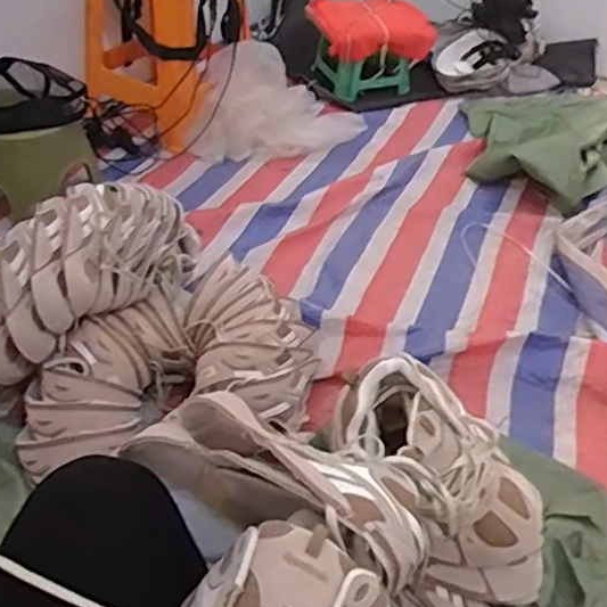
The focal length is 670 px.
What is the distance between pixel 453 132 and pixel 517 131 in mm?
221

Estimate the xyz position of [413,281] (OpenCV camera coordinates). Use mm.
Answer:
(254, -52, 1549)

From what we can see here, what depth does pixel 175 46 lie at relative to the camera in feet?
6.468

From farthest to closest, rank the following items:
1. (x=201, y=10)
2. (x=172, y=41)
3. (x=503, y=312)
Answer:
(x=172, y=41)
(x=201, y=10)
(x=503, y=312)

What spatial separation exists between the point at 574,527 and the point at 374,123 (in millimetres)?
1550

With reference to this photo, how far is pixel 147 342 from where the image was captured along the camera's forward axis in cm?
116.7

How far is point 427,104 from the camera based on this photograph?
225.5 centimetres

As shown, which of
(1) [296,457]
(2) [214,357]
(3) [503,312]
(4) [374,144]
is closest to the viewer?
(1) [296,457]

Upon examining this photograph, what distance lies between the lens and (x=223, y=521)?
0.703m

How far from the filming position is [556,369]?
51.89 inches

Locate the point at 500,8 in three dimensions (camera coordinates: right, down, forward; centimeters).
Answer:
(73.2, -109.6, 241.9)

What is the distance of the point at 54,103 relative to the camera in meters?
1.678

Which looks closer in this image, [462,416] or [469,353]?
[462,416]

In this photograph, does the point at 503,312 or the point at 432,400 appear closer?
the point at 432,400

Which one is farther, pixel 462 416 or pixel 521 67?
pixel 521 67

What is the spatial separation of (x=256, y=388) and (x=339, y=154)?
3.441 ft

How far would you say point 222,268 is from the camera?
48.06 inches

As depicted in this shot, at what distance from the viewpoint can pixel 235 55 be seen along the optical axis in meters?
1.873

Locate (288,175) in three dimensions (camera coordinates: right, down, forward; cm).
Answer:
(-4.3, -36.9, 191.1)

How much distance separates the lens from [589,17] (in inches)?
99.29

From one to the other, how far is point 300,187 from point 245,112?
32.0cm

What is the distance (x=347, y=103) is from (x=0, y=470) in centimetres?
172.2

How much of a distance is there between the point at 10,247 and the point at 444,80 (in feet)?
5.777
